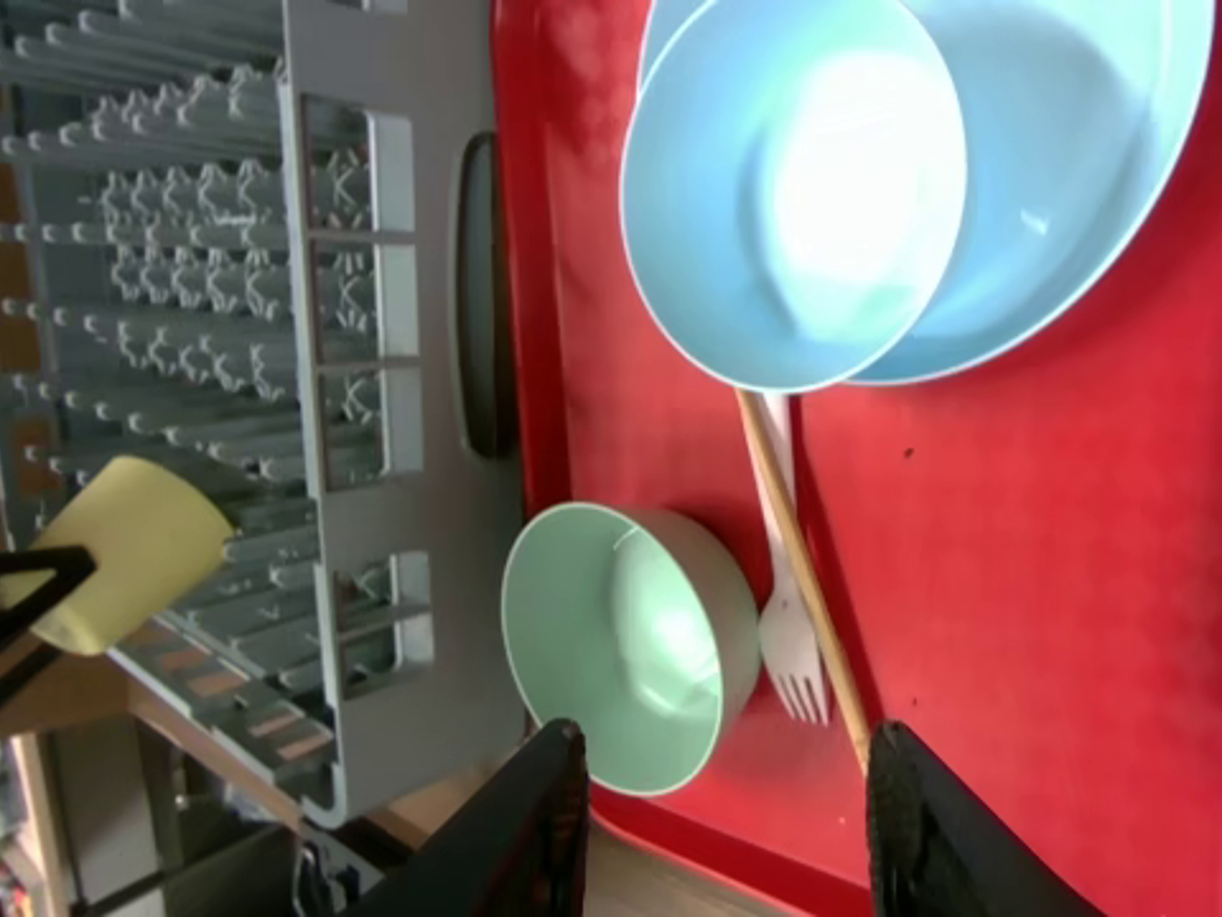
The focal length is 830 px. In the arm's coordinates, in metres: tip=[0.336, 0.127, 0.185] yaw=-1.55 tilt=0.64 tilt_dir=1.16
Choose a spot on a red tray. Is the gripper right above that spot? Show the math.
Red tray: at (1065, 497)
Spot straight below the gripper: (1085, 481)
Offset right in the image ≈ -0.005 m
Offset up in the image ≈ -0.006 m
Image right, in the arm's axes = (cos(yaw), sin(yaw)) = (cos(-1.55), sin(-1.55)) = (0.021, -1.000)
Image up, in the arm's axes = (-sin(yaw), cos(yaw)) = (1.000, 0.021)
Move = offset right × image right + offset up × image up = -0.005 × (0.021, -1.000) + (-0.006) × (1.000, 0.021) = (-0.006, 0.005) m
Goal = tip + move = (0.336, 0.127) + (-0.006, 0.005) = (0.330, 0.132) m
Length of the move = √((-0.006)² + 0.005²) = 0.008 m
Lined up (within 0.02 m)? 0.008 < 0.02, so yes
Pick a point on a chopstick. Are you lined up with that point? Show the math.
Chopstick: at (838, 666)
Spot straight below the gripper: (1085, 481)
Offset right in the image ≈ -0.079 m
Offset up in the image ≈ -0.078 m
Image right, in the arm's axes = (cos(yaw), sin(yaw)) = (cos(-1.55), sin(-1.55)) = (0.021, -1.000)
Image up, in the arm's axes = (-sin(yaw), cos(yaw)) = (1.000, 0.021)
Move = offset right × image right + offset up × image up = -0.079 × (0.021, -1.000) + (-0.078) × (1.000, 0.021) = (-0.080, 0.077) m
Goal = tip + move = (0.336, 0.127) + (-0.080, 0.077) = (0.256, 0.204) m
Length of the move = √((-0.080)² + 0.077²) = 0.111 m
Lined up (within 0.02 m)? 0.111 ≥ 0.02, so no
